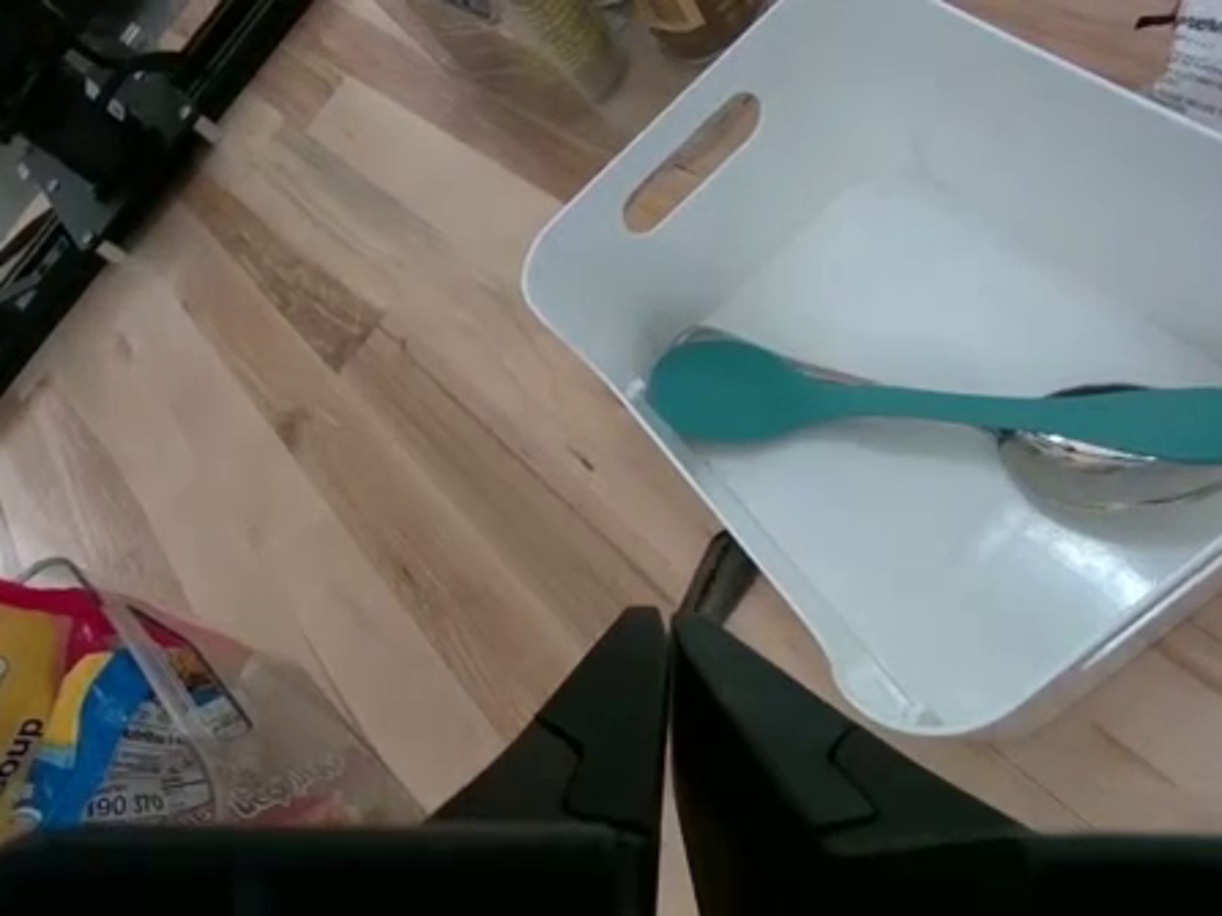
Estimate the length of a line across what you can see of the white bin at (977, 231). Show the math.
Physical size ≈ 15.9 cm
Edges: (739, 541), (1187, 123)
Size in pixels = √((1187 - 739)² + (541 - 123)²) = 613 px
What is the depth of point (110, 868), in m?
0.034
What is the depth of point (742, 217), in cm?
31.0
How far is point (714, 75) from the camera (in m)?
0.271
